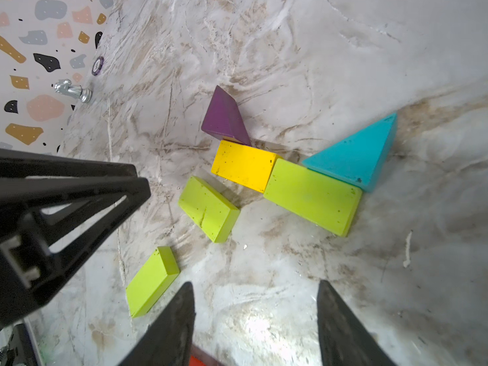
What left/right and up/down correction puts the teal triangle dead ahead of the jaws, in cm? right 5.2 cm, up 3.5 cm
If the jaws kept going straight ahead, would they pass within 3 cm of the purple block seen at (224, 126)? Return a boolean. false
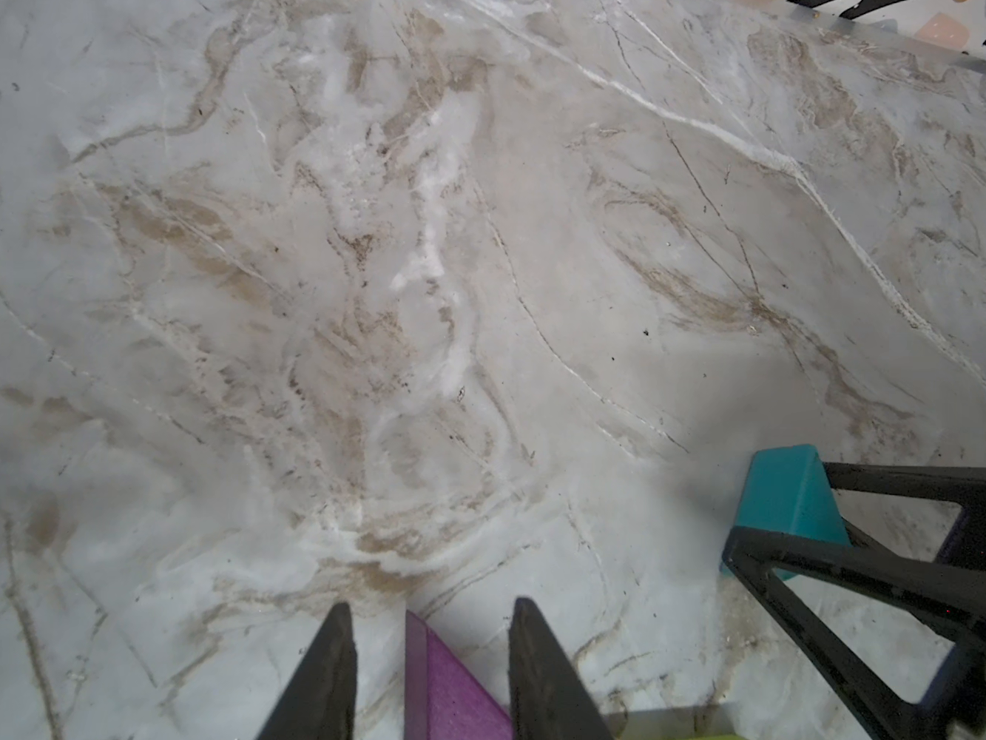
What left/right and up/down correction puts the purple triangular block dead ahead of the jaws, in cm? right 0.7 cm, down 6.9 cm
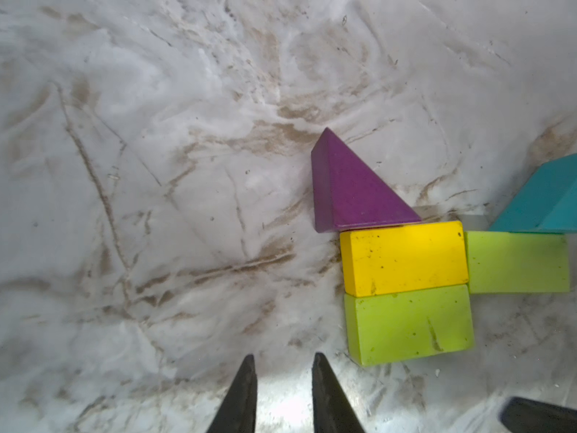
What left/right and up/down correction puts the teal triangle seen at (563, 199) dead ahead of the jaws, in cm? right 13.3 cm, up 4.6 cm
